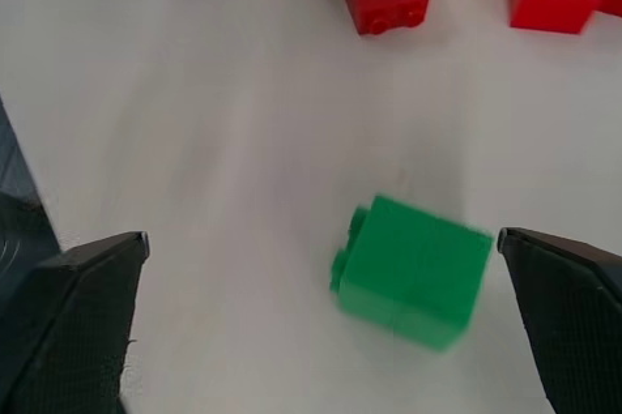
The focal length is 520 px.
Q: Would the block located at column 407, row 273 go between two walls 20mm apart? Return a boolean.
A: False
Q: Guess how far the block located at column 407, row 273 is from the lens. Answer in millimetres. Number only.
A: 150
